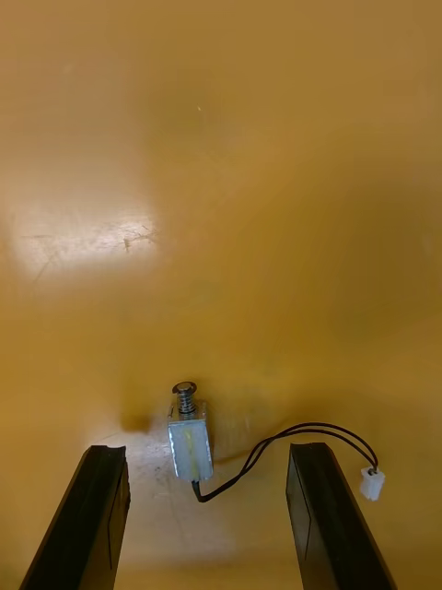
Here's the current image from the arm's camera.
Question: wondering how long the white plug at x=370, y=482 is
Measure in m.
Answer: around 0.010 metres

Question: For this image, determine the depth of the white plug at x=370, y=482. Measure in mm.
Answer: around 111 millimetres

